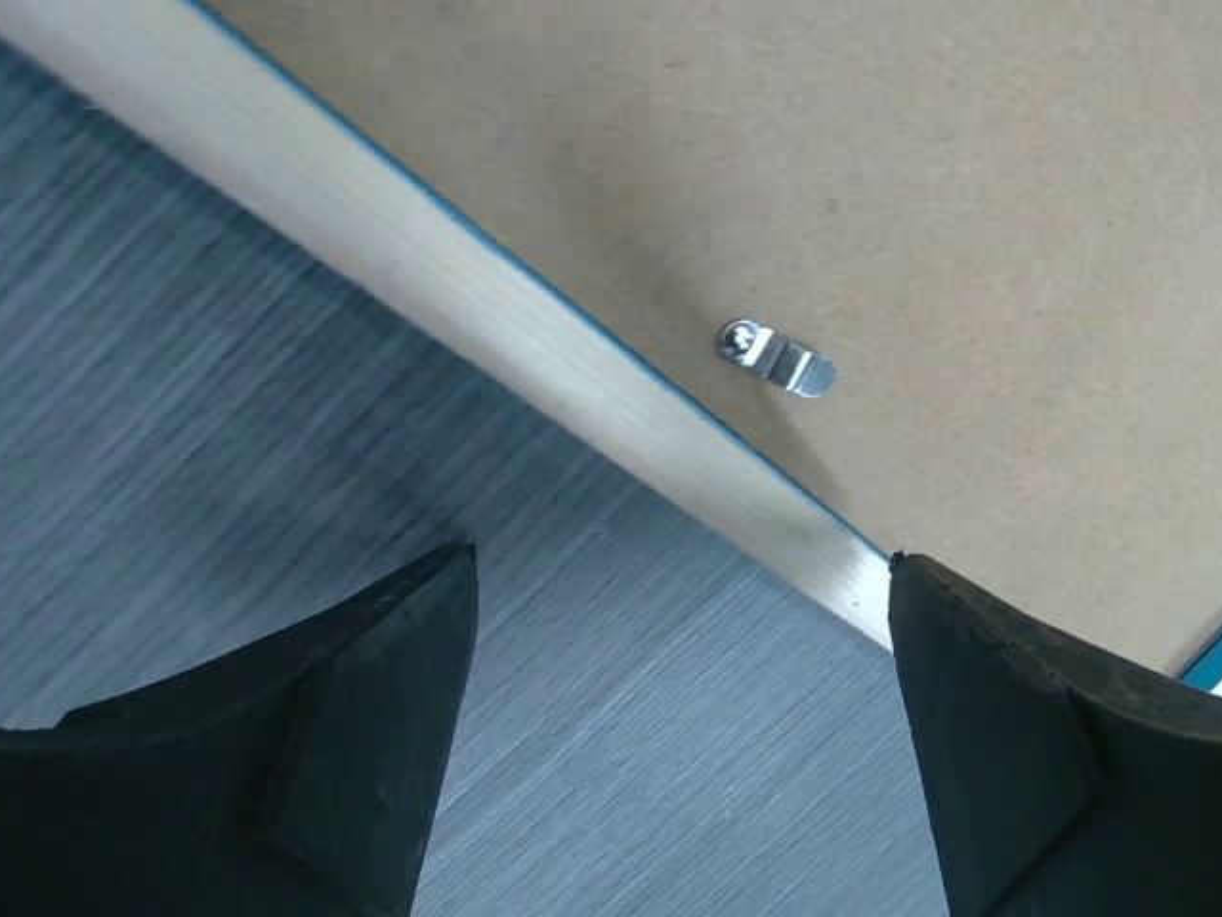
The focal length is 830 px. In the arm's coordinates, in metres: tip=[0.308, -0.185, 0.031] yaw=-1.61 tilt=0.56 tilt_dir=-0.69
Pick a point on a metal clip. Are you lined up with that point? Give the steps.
Metal clip: at (753, 344)
Going straight down, the gripper lands at: (652, 520)
Error right in the image ≈ 0.016 m
Error up in the image ≈ 0.037 m
Image right, in the arm's axes = (cos(yaw), sin(yaw)) = (cos(-1.61), sin(-1.61)) = (-0.039, -0.999)
Image up, in the arm's axes = (-sin(yaw), cos(yaw)) = (0.999, -0.039)
Move = error right * image right + error up * image up = 0.016 * (-0.039, -0.999) + 0.037 * (0.999, -0.039) = (0.036, -0.017) m
Target = tip + move = (0.308, -0.185) + (0.036, -0.017) = (0.344, -0.202) m
Distance to move = sqrt(0.036^2 + (-0.017)^2) = 0.040 m
Lined up (within 0.02 m)? 0.040 >= 0.02, so no
